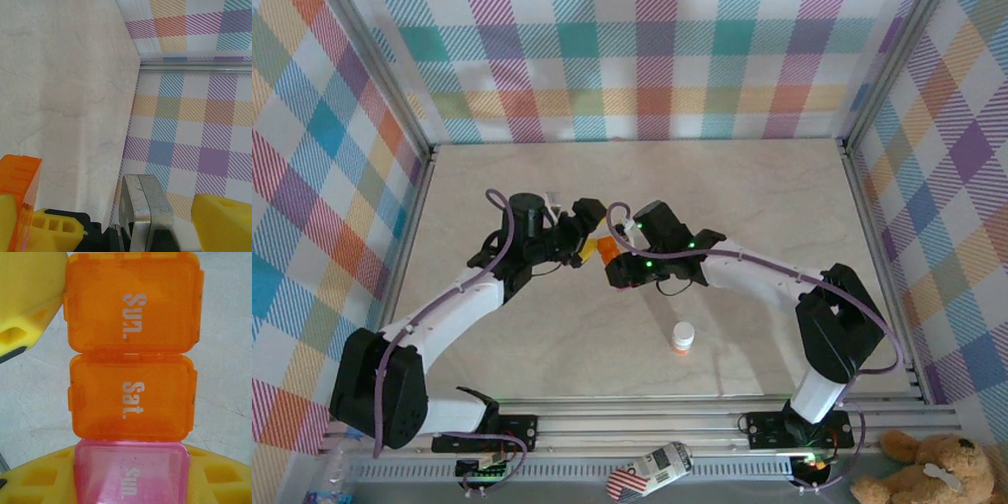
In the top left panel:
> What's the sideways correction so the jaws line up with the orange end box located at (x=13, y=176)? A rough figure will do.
Something like 5 cm left.
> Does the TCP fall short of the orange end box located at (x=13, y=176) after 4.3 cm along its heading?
no
